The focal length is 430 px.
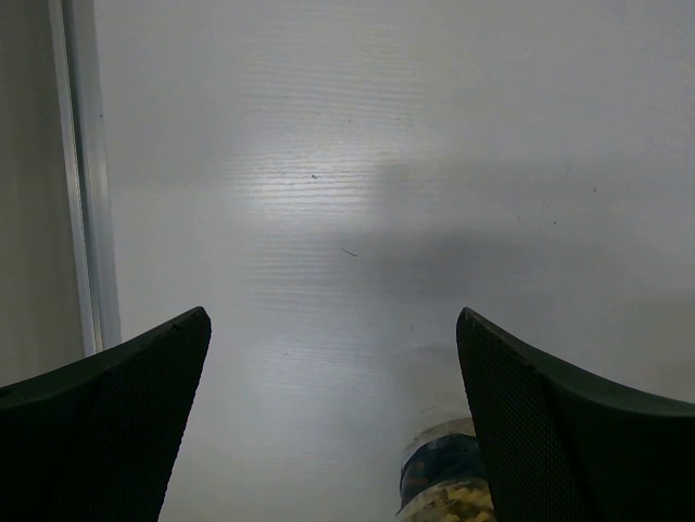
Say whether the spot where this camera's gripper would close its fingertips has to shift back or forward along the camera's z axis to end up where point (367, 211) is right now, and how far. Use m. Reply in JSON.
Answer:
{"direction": "forward", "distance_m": 0.140}

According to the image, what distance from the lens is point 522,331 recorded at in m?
0.293

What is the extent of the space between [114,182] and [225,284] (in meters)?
0.107

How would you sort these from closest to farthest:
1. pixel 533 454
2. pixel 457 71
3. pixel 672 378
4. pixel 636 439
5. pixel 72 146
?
pixel 636 439 → pixel 533 454 → pixel 457 71 → pixel 672 378 → pixel 72 146

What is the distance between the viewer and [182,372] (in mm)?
126

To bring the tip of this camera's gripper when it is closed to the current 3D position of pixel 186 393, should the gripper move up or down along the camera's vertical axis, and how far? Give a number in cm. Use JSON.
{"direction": "down", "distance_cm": 2.2}

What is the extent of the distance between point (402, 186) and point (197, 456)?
26.1 cm

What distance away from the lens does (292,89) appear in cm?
28.0

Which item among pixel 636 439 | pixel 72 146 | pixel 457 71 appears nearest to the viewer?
pixel 636 439

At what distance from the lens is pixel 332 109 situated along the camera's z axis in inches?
11.02

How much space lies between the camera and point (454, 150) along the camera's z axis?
0.277 meters

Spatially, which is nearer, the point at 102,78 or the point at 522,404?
the point at 522,404

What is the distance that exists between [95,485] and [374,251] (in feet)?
0.742

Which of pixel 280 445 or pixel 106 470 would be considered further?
pixel 280 445

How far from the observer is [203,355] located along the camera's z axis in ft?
0.472

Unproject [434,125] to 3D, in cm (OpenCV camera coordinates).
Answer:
(5.7, -9.0, 27.6)

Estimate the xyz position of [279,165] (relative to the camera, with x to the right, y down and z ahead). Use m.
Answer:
(-0.046, -0.067, 0.290)

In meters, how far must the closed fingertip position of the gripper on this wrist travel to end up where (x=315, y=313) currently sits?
0.158

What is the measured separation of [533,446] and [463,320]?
57 mm

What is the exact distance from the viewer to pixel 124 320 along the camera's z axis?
321mm

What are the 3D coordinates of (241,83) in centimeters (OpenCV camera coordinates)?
(-7.0, -12.1, 28.2)

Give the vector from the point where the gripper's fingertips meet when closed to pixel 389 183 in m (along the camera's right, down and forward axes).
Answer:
(0.034, -0.071, 0.135)

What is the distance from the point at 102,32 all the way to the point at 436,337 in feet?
1.014

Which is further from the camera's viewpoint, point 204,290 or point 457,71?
point 204,290

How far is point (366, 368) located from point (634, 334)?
0.606 ft

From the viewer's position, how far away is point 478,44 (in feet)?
0.868

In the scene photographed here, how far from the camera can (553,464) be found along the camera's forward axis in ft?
0.239
